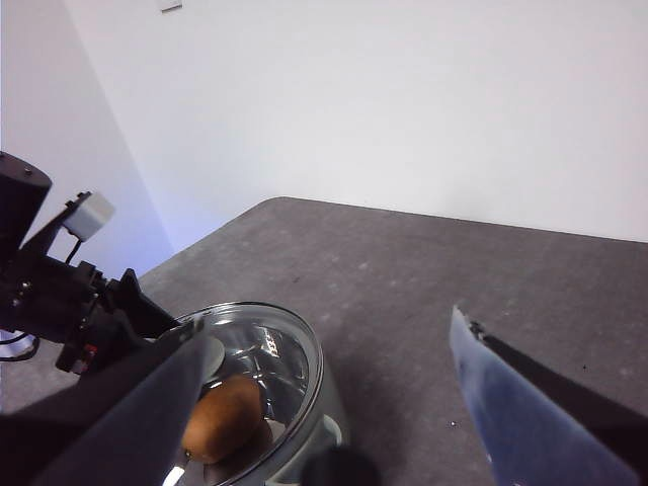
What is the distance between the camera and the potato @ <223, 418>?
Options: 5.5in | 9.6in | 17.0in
17.0in
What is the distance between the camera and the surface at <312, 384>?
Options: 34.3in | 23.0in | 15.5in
15.5in
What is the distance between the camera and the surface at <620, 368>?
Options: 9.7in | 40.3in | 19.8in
19.8in
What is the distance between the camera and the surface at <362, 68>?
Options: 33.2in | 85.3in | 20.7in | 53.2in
33.2in
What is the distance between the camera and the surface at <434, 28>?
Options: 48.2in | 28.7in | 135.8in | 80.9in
28.7in
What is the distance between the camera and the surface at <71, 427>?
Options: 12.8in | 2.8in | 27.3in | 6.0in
2.8in
